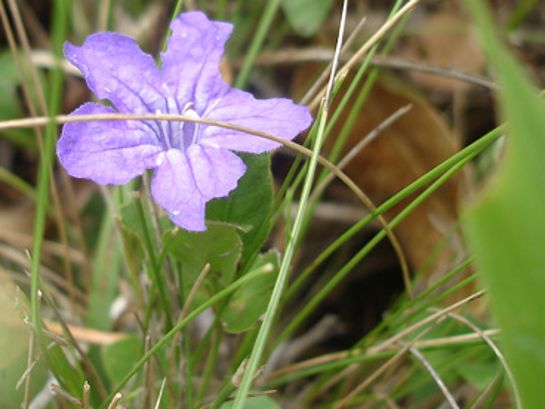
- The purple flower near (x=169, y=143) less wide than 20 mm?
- no
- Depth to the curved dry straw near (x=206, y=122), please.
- 146 mm
